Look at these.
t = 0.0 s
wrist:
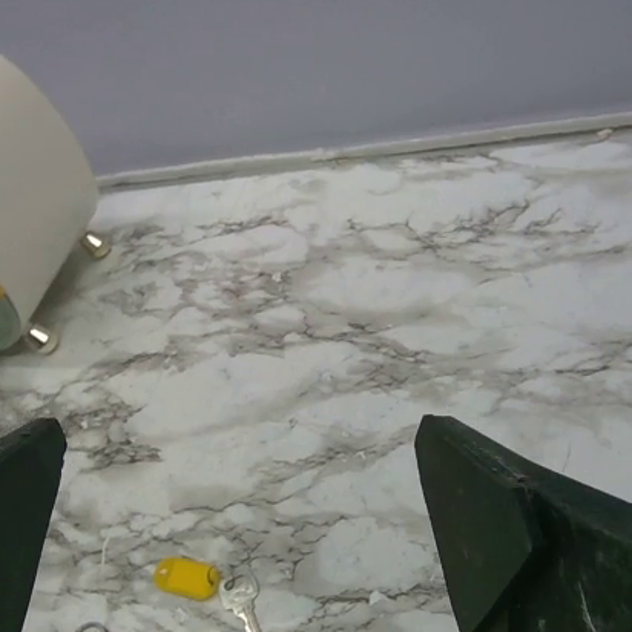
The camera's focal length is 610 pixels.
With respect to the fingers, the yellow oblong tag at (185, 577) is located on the left.
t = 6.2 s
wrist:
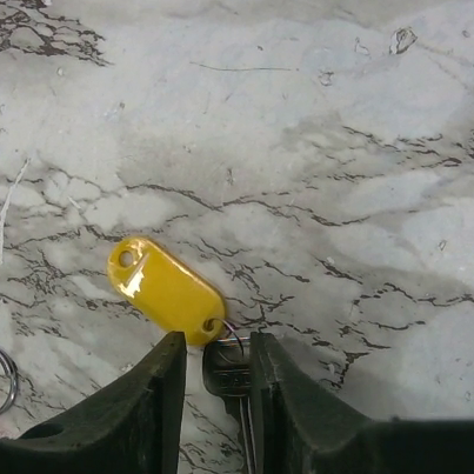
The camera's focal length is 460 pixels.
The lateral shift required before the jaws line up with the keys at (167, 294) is 1.7 cm left.
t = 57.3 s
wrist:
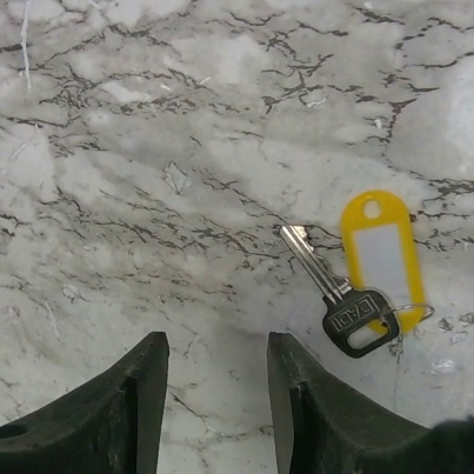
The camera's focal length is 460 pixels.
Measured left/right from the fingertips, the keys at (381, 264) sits 5.5 cm right.
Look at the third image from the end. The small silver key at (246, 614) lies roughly 25.2 cm from the fingertips.
